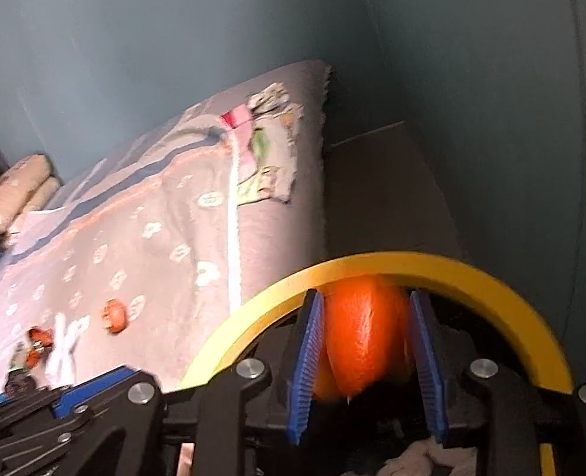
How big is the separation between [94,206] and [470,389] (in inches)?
44.29

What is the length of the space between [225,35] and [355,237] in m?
1.120

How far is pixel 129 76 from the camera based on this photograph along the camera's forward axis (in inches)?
65.14

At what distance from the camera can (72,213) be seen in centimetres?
102.7

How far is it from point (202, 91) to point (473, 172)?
1488 millimetres

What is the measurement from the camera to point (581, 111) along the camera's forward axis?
171 millimetres

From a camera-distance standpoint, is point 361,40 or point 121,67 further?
point 121,67

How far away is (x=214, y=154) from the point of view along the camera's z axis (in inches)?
30.90

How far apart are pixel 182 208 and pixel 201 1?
127.9 cm

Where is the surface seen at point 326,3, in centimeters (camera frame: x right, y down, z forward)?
(10.5, -103.1, 137.2)

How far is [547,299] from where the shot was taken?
35.6cm

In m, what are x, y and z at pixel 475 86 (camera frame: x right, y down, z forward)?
(0.225, -0.191, 0.389)

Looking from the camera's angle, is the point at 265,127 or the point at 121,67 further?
the point at 121,67

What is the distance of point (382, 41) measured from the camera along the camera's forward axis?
1334mm

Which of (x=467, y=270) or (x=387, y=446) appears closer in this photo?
(x=467, y=270)

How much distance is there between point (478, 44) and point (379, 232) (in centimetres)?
88.7

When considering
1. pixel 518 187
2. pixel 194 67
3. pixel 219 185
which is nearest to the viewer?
pixel 518 187

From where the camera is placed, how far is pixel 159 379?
39.5 cm

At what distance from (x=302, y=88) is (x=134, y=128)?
1.112m

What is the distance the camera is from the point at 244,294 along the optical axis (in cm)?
46.8

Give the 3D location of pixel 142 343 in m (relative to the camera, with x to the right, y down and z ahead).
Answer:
(-0.217, 0.148, 0.469)

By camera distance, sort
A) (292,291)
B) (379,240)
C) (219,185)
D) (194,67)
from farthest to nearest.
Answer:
(194,67), (379,240), (219,185), (292,291)

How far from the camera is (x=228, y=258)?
0.519 metres
